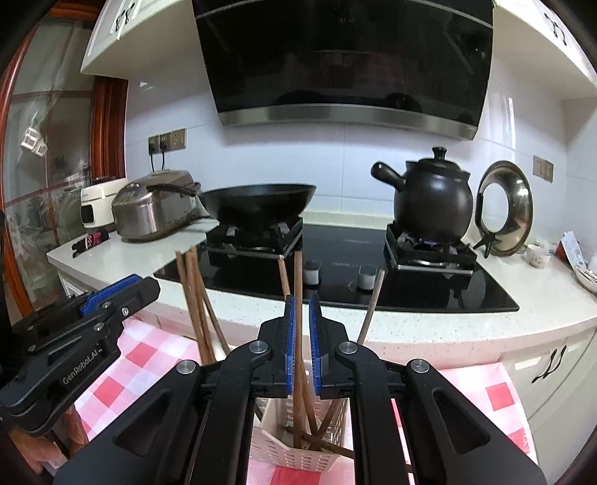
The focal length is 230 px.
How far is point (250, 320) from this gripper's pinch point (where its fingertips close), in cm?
23.2

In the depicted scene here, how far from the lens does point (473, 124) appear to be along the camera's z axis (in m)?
0.518

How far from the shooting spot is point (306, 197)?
52.4 centimetres

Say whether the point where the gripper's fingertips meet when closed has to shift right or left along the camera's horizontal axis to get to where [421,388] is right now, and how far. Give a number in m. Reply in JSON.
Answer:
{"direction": "right", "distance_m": 0.037}

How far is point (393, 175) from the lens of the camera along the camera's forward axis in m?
0.467

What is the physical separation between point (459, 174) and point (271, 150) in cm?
64.4

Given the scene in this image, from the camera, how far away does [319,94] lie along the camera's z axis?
592 millimetres

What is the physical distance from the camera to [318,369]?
0.241ft

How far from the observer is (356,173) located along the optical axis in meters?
0.782

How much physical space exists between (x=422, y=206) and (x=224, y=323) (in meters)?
0.454

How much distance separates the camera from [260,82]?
0.580 metres

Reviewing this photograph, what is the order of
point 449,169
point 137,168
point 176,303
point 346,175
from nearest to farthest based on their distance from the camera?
point 176,303 → point 449,169 → point 346,175 → point 137,168

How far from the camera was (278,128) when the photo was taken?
774 mm

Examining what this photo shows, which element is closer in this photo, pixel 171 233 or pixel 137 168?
pixel 171 233

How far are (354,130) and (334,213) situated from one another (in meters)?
0.318

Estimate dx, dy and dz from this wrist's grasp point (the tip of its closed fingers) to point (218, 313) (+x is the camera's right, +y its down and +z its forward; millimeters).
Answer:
(-134, 71, 217)

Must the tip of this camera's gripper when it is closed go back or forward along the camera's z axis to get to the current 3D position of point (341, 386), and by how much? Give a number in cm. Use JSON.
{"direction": "back", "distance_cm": 6.3}

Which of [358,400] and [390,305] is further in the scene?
[390,305]

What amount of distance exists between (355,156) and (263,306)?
24.72 inches

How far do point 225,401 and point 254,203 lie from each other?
1.454 ft

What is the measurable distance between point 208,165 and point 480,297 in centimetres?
102.3

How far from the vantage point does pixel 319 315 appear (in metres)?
0.105

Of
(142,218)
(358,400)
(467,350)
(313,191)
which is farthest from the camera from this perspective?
(142,218)

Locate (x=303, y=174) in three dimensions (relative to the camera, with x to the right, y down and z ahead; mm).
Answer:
(14, -267, 821)

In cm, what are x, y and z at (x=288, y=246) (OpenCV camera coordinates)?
(-2.9, -0.1, 55.7)

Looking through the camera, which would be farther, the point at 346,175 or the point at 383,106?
the point at 346,175

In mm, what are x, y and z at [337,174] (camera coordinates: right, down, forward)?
(136, -262, 796)
